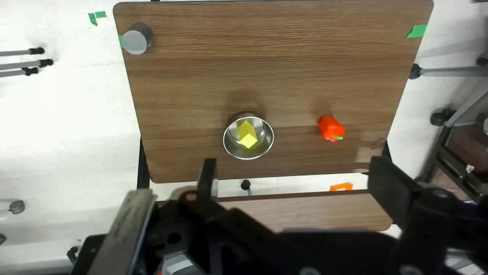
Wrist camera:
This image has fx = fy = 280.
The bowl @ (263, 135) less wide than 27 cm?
Yes
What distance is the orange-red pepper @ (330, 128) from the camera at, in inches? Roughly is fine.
The depth is 25 in.
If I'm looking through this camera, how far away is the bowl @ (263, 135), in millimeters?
Depth: 705 mm.
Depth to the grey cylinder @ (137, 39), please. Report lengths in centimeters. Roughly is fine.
51 cm.
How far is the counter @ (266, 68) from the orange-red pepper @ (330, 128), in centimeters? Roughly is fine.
I'd say 20 cm.
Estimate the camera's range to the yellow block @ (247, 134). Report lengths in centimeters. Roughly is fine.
The depth is 65 cm.
